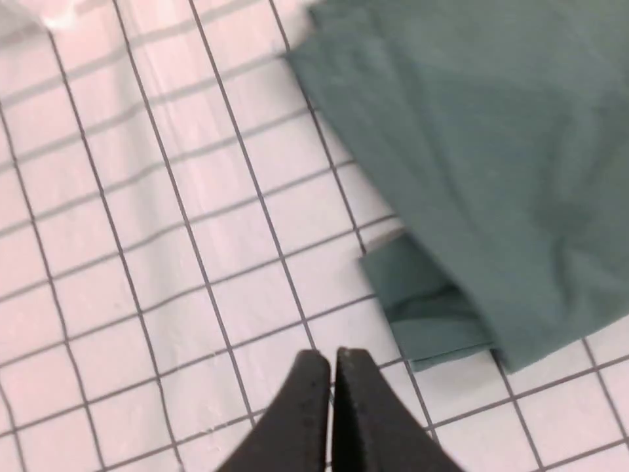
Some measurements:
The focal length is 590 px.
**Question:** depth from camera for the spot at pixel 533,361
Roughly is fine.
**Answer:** around 32 cm

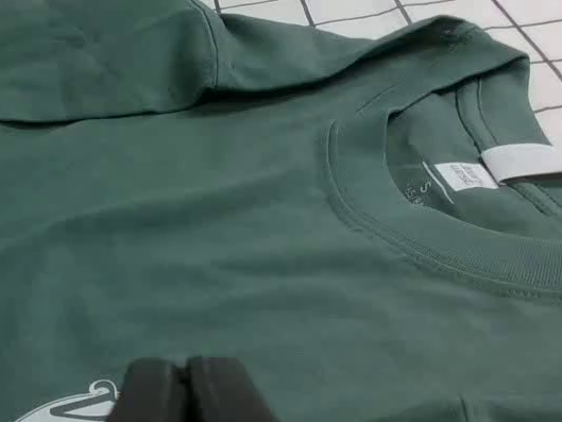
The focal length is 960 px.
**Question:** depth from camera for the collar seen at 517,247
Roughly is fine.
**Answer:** around 36 cm

